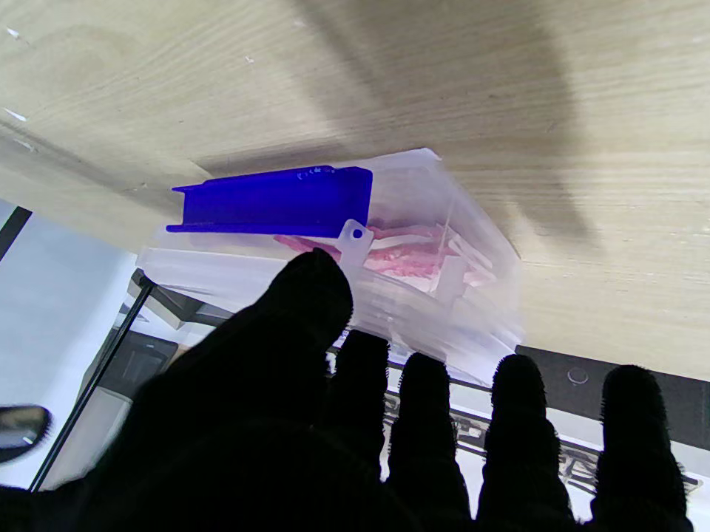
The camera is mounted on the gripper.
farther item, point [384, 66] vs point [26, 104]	point [26, 104]
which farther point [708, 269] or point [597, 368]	point [597, 368]
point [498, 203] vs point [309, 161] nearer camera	point [498, 203]
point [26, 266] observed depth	95.4 cm
